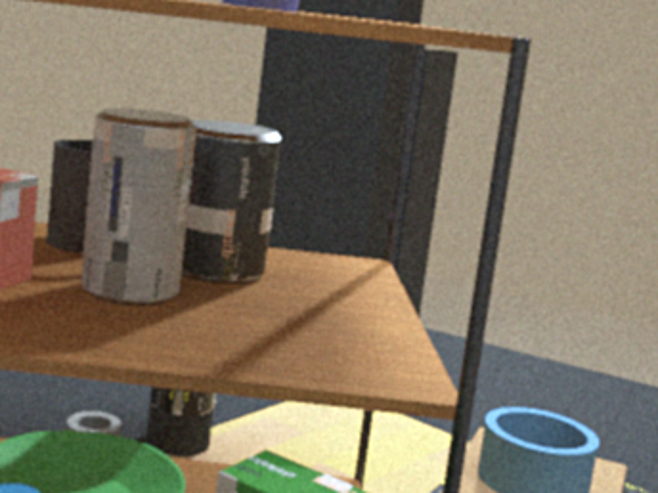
Pixel 500,463 has a depth from the camera of 875 mm.
Pixel 494,396 is more remote from the camera than the can located at 136,205 by 562 mm.
The distance from pixel 500,463 to the can located at 136,205 is 407 mm.
Of pixel 614,392 and pixel 123,314, the shallower in depth is pixel 123,314.
Pixel 272,157 and pixel 326,457 are 356 mm apart.
When pixel 326,457 and pixel 272,157 are compared by camera distance, the farther is pixel 326,457.
